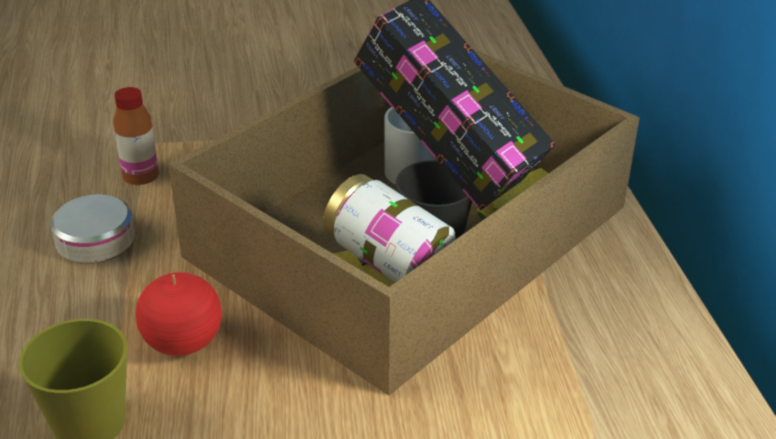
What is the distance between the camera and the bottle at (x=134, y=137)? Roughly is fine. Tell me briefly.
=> The range from the camera to the bottle at (x=134, y=137) is 1206 millimetres.
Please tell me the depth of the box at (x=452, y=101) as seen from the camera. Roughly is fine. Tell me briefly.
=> In this image, the depth of the box at (x=452, y=101) is roughly 1036 millimetres.
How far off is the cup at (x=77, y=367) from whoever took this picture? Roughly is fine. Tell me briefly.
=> Relative to the camera, the cup at (x=77, y=367) sits at a depth of 952 millimetres.
